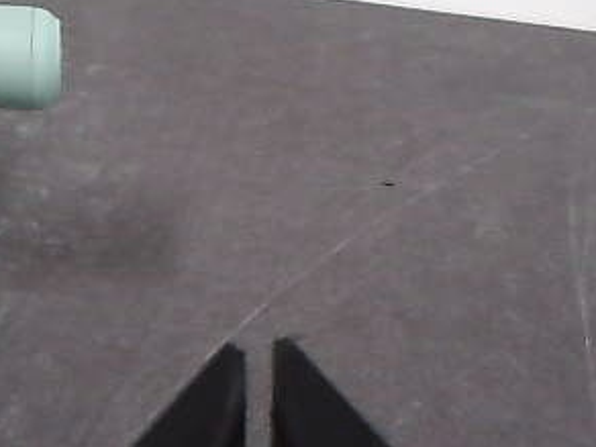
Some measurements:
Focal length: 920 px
How far is point [60, 299] away from point [254, 184]? I need it in centimeters.
=> 13.0 centimeters
What's the as-the-crow-flies distance from point [143, 284] to point [260, 233]? I need it in centimeters.
=> 6.7 centimeters
Is it more than 70 centimeters from the camera to point [260, 233]?
=> no
How far away does point [143, 284] sit from the point where this was shot? I need it in centimeters.
=> 37.1 centimeters
Compare the depth of point [194, 221] and point [437, 94]. Which is farther?
=> point [437, 94]
